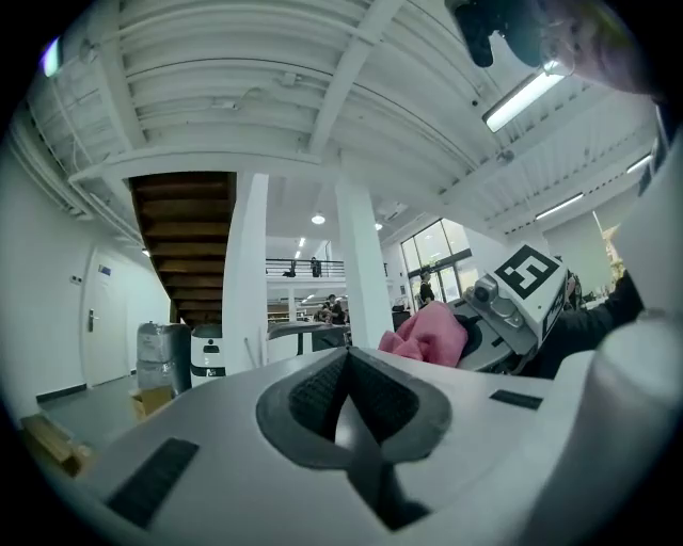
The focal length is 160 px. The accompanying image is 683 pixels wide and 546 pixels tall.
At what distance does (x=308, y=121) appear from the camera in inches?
41.37

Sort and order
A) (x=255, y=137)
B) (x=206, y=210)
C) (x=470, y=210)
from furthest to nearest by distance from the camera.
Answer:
(x=470, y=210) > (x=206, y=210) > (x=255, y=137)

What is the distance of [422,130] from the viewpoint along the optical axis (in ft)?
3.79

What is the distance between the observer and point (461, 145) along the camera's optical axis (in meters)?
1.25

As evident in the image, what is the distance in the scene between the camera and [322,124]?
3.110 feet

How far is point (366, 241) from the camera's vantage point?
116.0 cm

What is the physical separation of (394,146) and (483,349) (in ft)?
6.01

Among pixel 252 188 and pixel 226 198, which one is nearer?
pixel 252 188

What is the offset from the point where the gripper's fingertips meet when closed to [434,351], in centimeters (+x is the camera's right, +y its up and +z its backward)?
(7.9, -2.6, -2.5)

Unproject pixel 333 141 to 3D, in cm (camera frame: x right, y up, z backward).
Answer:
(-11.2, 119.7, -127.2)

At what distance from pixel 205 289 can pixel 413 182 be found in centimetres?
327.0

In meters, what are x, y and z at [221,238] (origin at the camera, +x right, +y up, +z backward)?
(-1.492, 0.373, -1.646)

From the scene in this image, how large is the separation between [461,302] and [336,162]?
5.220 feet

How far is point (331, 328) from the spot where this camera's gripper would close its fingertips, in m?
1.30

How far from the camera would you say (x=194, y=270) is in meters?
1.67

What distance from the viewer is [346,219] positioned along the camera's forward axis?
1257mm

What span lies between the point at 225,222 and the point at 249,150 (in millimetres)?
955

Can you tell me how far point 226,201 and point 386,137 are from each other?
5.763 feet

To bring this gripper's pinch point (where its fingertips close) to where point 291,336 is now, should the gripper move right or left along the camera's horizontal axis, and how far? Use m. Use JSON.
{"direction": "left", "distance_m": 0.445}

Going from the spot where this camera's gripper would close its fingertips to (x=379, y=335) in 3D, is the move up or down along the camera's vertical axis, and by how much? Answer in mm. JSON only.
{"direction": "down", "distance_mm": 375}

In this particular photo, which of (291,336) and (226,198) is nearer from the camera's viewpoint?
(291,336)

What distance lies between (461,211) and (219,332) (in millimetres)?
3737

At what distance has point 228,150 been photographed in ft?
3.06

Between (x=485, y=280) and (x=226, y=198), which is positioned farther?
(x=226, y=198)

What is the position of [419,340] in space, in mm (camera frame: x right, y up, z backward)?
(76, -73, -148)

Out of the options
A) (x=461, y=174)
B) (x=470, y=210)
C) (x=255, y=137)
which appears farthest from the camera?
(x=470, y=210)

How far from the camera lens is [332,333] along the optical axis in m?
1.31
